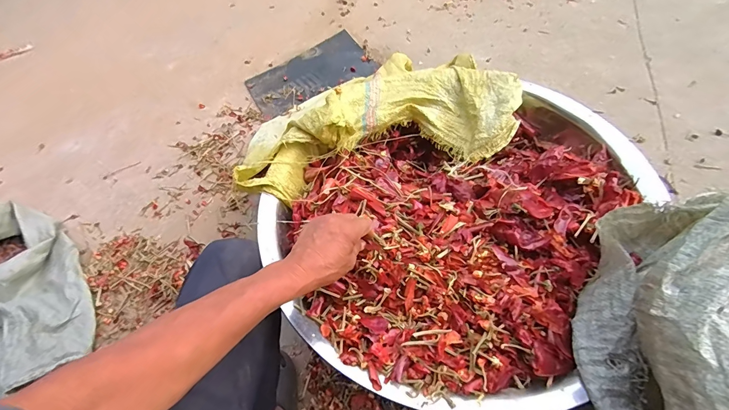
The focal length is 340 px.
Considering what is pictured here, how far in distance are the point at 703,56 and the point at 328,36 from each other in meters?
1.564

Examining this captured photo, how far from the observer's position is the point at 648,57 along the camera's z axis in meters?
1.372

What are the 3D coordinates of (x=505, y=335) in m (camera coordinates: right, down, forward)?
(0.177, 0.163, 0.430)

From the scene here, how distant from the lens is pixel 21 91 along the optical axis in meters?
1.343

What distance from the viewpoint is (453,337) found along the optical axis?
0.436 m

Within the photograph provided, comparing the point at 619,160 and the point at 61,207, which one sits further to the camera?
the point at 61,207

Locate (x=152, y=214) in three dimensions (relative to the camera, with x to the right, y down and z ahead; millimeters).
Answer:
(-659, 31, 1065)

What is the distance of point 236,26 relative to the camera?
5.803ft

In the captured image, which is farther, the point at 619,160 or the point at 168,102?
the point at 168,102

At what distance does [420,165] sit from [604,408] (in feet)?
1.726

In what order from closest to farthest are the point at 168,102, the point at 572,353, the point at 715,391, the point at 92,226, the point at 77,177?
the point at 715,391, the point at 572,353, the point at 92,226, the point at 77,177, the point at 168,102

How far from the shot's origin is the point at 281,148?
0.659 meters

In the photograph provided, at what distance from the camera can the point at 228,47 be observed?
5.390 feet

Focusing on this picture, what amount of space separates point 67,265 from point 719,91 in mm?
2165

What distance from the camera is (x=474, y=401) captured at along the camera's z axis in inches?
16.21

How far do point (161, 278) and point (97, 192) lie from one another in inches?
18.19

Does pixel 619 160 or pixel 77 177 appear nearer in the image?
pixel 619 160

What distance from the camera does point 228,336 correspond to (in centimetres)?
35.3

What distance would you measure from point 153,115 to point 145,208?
0.432m

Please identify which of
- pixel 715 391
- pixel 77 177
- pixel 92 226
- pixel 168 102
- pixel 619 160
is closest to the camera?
pixel 715 391

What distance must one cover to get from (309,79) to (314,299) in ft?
3.928

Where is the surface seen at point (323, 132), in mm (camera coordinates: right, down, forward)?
(-75, -133, 627)

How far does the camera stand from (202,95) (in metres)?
1.398
